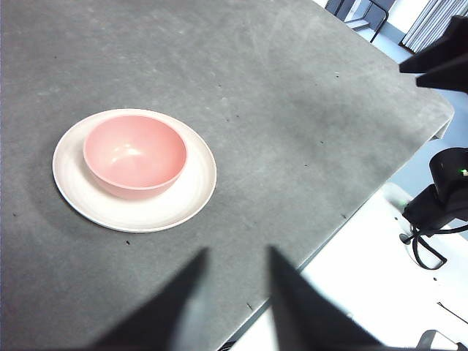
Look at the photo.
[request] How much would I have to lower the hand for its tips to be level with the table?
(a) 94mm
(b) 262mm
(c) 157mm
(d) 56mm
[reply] b
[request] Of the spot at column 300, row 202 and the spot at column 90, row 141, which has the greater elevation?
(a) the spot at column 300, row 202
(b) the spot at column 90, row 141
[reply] b
